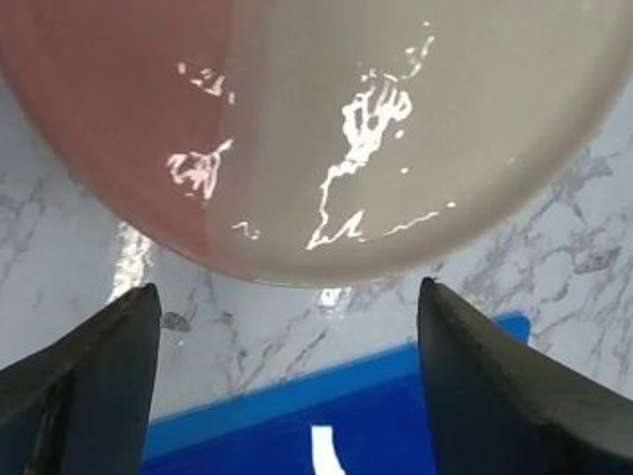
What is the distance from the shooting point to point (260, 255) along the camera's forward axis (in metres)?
0.197

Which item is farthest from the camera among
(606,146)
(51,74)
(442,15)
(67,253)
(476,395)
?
(606,146)

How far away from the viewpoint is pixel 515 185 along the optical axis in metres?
0.236

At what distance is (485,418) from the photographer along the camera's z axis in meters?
0.099

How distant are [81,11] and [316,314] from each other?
0.119 meters

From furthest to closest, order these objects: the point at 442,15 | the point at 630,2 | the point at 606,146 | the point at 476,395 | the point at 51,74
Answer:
1. the point at 606,146
2. the point at 630,2
3. the point at 442,15
4. the point at 51,74
5. the point at 476,395

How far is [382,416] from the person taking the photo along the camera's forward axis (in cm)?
26.1

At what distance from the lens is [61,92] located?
14.7cm

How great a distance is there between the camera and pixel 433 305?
135mm

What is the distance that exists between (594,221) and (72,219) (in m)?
0.201

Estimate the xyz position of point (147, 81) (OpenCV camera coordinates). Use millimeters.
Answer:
(-38, -35, 157)

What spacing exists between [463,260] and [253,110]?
0.107 m

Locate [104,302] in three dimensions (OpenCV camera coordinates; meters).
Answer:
(-0.056, 0.017, 0.185)

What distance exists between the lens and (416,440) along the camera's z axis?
0.277 metres

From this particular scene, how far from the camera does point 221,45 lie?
0.540 feet

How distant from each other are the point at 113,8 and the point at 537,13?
5.28 inches

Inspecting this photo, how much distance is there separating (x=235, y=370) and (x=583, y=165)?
0.483 ft

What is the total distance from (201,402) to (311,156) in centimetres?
8.3

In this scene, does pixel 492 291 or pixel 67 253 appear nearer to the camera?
pixel 67 253

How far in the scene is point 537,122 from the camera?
239 mm

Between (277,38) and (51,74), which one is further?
(277,38)

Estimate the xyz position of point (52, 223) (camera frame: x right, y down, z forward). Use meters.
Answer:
(-0.064, -0.004, 0.169)

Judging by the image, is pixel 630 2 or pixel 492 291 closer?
pixel 630 2
